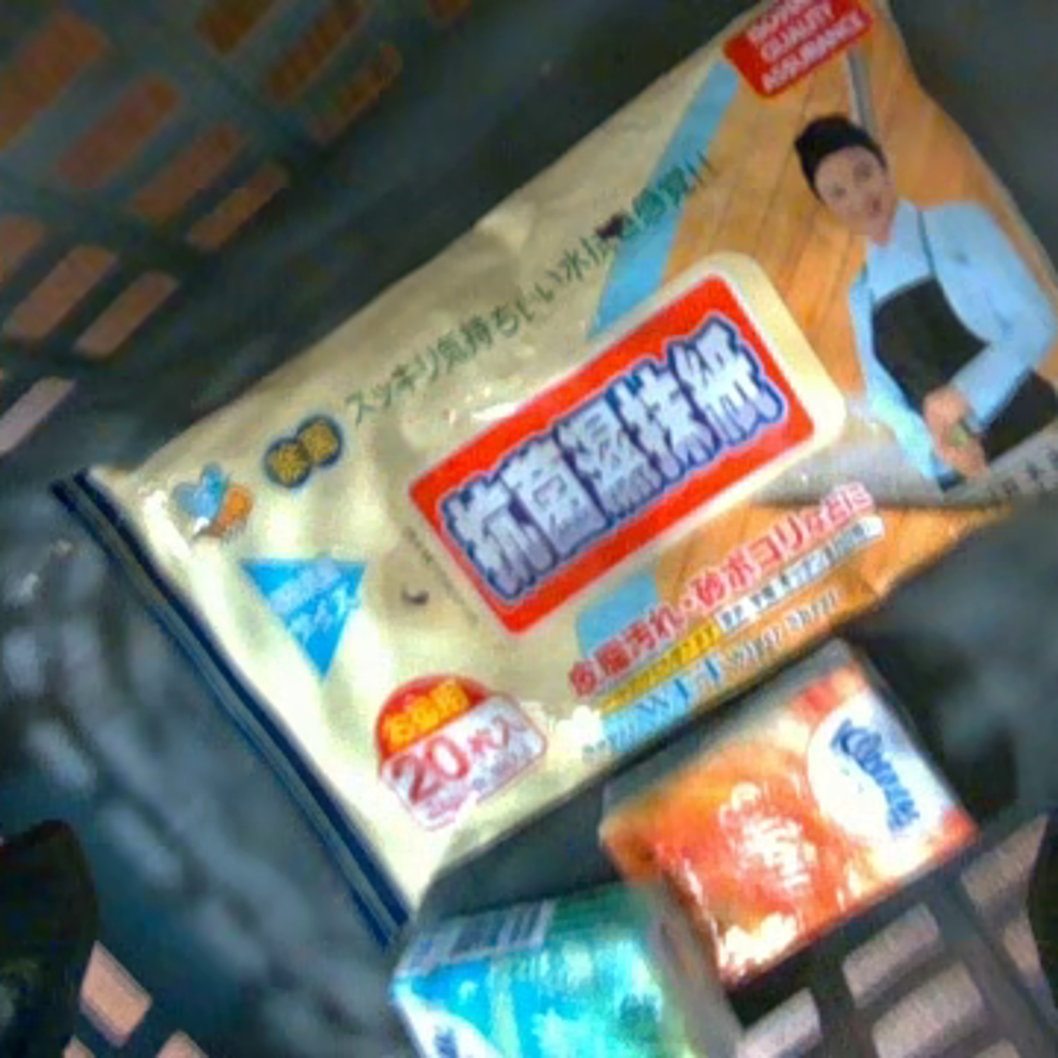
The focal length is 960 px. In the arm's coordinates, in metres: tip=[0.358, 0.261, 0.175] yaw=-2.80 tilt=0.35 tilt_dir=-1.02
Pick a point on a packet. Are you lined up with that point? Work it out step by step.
Packet: at (792, 824)
Going straight down, the gripper lands at: (605, 622)
Error right in the picture ≈ 0.045 m
Error up in the picture ≈ -0.048 m
Picture right, in the arm's axes = (cos(yaw), sin(yaw)) = (cos(-2.80), sin(-2.80)) = (-0.942, -0.335)
Picture up, in the arm's axes = (-sin(yaw), cos(yaw)) = (0.335, -0.942)
Move = error right × picture right + error up × picture up = 0.045 × (-0.942, -0.335) + (-0.048) × (0.335, -0.942) = (-0.058, 0.030) m
New position = tip + move = (0.358, 0.261) + (-0.058, 0.030) = (0.300, 0.291) m
Length of the move = √((-0.058)² + 0.030²) = 0.065 m
Lined up (within 0.02 m)? 0.065 ≥ 0.02, so no
